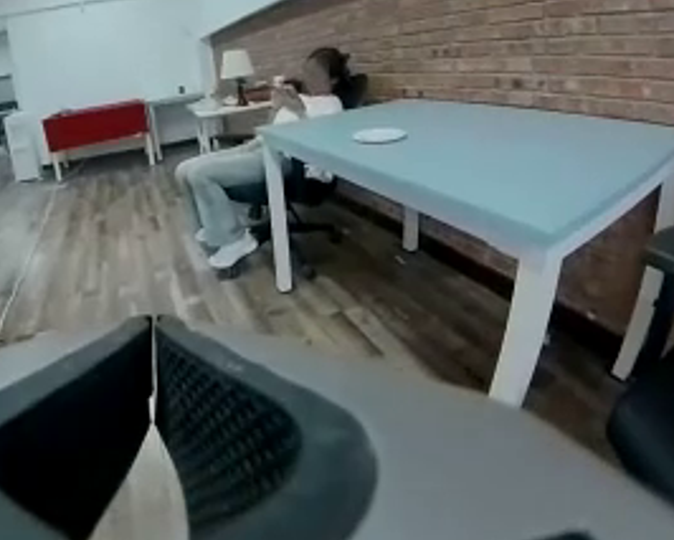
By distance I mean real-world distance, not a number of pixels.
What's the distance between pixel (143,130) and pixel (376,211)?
273 cm
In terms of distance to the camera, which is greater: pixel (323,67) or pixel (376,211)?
pixel (376,211)
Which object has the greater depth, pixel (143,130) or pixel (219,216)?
pixel (143,130)
